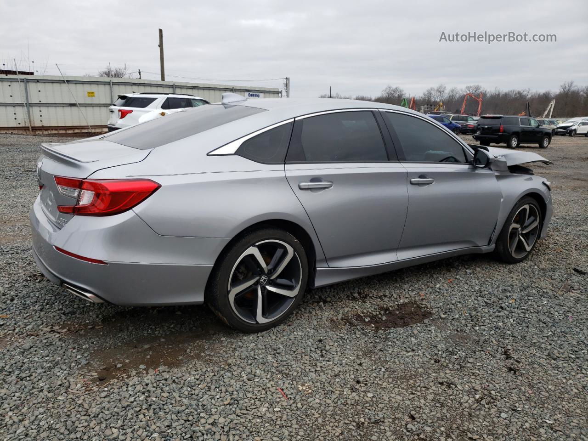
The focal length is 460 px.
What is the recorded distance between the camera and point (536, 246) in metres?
5.39

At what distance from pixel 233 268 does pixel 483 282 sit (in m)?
2.52

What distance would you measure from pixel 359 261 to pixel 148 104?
12792 mm

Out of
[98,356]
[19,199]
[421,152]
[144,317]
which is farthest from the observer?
[19,199]

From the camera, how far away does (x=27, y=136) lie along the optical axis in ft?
61.4

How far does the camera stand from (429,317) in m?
3.49

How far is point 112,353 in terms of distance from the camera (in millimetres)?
2785

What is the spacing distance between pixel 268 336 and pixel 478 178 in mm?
2475

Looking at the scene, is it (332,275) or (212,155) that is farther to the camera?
(332,275)

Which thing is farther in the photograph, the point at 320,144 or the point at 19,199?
the point at 19,199

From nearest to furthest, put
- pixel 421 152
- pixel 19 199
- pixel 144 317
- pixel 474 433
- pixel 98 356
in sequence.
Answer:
1. pixel 474 433
2. pixel 98 356
3. pixel 144 317
4. pixel 421 152
5. pixel 19 199

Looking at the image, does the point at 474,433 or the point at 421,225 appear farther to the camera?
the point at 421,225

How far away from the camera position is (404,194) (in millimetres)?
3645

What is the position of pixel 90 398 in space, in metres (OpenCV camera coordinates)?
(-1.06, 0.92, 2.37)

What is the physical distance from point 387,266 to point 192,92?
24660 mm

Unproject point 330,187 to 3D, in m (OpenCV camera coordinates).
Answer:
(0.26, -0.24, 3.24)

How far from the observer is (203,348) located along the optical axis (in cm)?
291

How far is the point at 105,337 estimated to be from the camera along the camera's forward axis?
2957 mm

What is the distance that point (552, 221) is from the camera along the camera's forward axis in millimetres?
6793

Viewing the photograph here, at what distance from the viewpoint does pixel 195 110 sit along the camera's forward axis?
150 inches

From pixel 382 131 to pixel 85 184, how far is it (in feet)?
7.49

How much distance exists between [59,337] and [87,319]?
26 cm

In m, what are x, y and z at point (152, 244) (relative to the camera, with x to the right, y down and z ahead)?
(-0.80, 0.13, 2.59)
